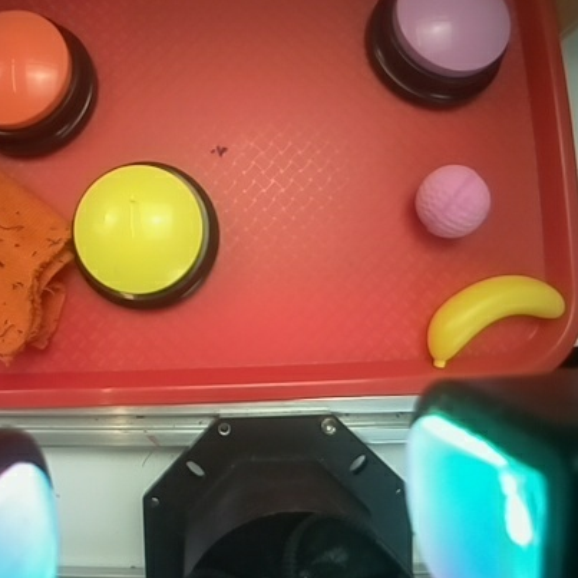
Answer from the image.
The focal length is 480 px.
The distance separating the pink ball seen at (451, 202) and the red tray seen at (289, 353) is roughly 0.129 m.
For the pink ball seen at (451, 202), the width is 0.041 m.
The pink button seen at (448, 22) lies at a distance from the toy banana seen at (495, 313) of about 0.176 m.
